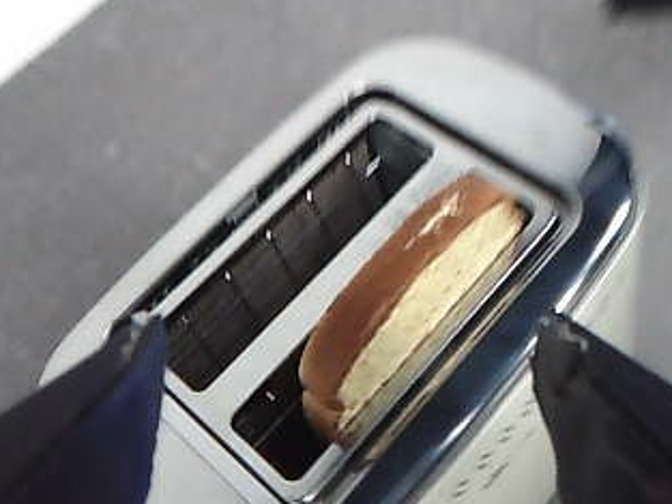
Question: How far does the surface at x=660, y=196 lie from the point of view of this shot? Round it.
Answer: Its depth is about 59cm.

Question: Does the surface at x=314, y=307 sit beyond the 80cm mark from the camera? Return a boolean.
Answer: false

Question: So which is further, the surface at x=385, y=16 or the surface at x=318, y=114?
Answer: That would be the surface at x=385, y=16.

Question: The surface at x=18, y=35 vs the surface at x=488, y=273: is the first one nearer the camera? Return a boolean.
Answer: false

